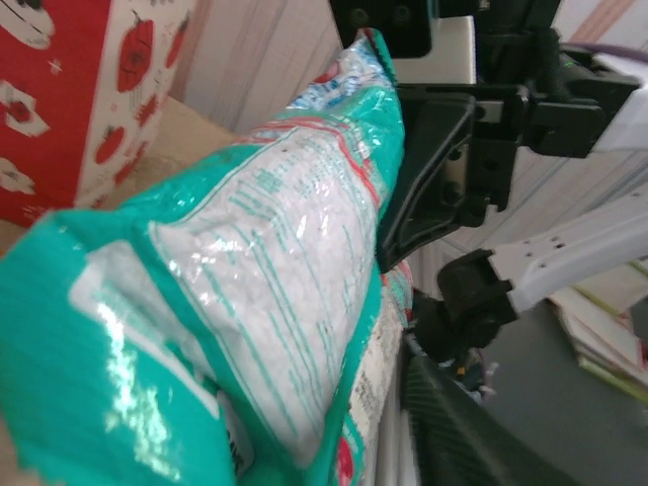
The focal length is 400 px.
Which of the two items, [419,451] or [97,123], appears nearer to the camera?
[419,451]

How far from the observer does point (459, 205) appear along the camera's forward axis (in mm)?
193

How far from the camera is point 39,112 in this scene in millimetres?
295

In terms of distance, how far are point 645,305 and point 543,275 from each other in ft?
2.84

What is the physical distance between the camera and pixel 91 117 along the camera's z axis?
29.7 centimetres

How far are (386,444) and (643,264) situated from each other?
0.72 m

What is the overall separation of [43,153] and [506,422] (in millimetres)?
588

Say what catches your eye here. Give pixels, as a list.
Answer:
- packet [285,254]

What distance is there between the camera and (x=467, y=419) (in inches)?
2.62

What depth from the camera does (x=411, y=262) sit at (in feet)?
2.15

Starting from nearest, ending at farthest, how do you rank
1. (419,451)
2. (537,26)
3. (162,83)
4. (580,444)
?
(419,451)
(537,26)
(162,83)
(580,444)

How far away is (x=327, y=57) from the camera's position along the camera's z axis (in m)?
0.64

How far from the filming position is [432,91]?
0.19 m

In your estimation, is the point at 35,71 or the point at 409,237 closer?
the point at 409,237

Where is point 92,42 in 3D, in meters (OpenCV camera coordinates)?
(-0.155, -0.135, 0.266)

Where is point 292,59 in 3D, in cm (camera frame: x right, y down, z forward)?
(-4.6, -29.8, 64.6)

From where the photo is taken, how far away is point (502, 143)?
18.7 centimetres

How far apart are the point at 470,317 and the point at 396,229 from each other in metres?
0.32
